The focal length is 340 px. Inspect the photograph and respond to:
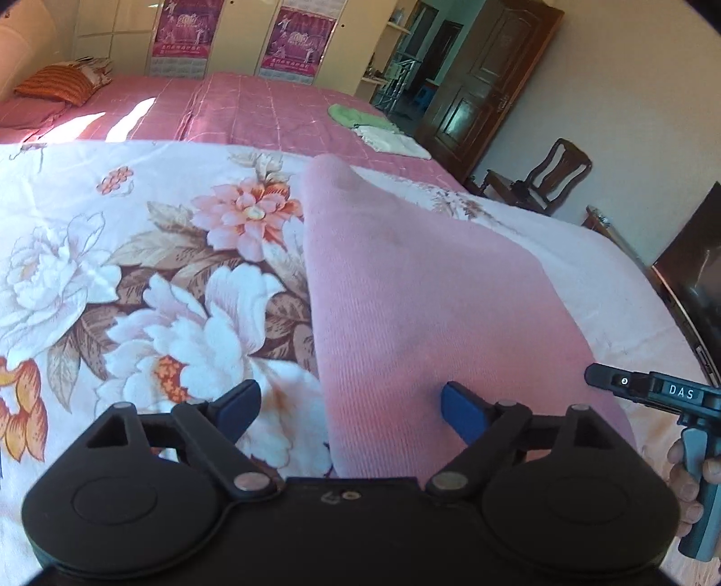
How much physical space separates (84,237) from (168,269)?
0.226 feet

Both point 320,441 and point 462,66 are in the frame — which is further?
point 462,66

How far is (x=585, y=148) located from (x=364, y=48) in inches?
66.22

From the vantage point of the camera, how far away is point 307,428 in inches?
6.00

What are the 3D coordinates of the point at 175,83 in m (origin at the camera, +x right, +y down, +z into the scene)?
(-0.845, -1.065, 1.171)

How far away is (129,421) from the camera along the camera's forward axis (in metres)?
0.074

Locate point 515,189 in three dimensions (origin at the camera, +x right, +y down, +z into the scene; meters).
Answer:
(1.150, -0.827, 2.065)

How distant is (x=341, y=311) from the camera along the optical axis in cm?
15.6

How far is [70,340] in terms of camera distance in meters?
0.126

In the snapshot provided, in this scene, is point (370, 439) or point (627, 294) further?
point (627, 294)

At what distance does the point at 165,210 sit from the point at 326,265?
0.426ft

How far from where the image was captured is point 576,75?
159.9cm

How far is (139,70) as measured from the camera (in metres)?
1.369

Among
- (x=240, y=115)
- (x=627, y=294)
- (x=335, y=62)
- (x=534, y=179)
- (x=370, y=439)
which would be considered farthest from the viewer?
(x=534, y=179)

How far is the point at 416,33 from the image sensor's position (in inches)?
171.62

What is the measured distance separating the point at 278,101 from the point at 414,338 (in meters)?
1.370

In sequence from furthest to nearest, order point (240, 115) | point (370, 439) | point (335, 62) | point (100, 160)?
point (335, 62)
point (240, 115)
point (100, 160)
point (370, 439)

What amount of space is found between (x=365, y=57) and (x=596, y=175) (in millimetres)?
1787

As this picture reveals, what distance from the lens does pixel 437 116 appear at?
2.895m

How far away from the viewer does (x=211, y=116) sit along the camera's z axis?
0.853 m

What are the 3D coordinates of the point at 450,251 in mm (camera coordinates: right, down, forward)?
(70, -40, 230)

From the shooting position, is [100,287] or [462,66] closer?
[100,287]

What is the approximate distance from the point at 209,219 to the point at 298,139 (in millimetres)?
864
